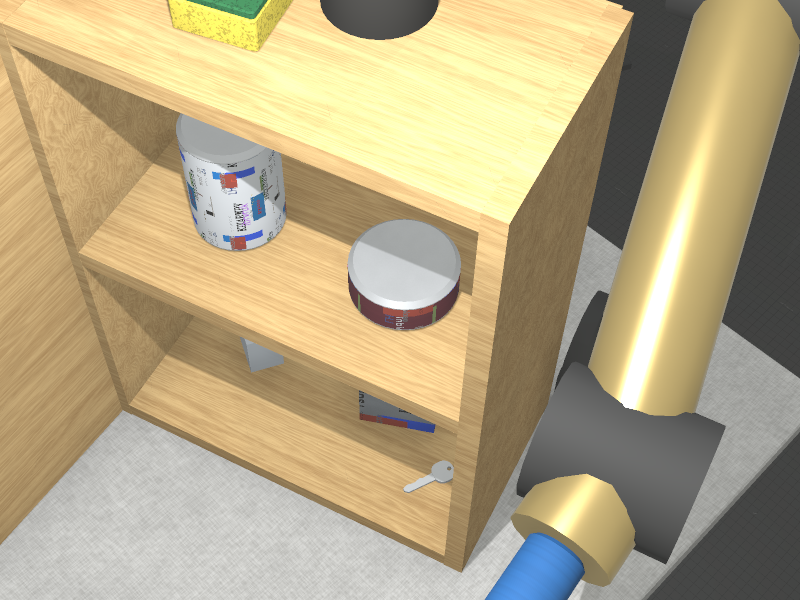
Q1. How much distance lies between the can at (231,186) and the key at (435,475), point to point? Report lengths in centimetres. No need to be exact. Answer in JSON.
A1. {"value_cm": 36}

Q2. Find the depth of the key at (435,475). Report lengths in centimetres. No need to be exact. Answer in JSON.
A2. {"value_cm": 110}

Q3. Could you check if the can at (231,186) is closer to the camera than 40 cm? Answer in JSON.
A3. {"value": false}

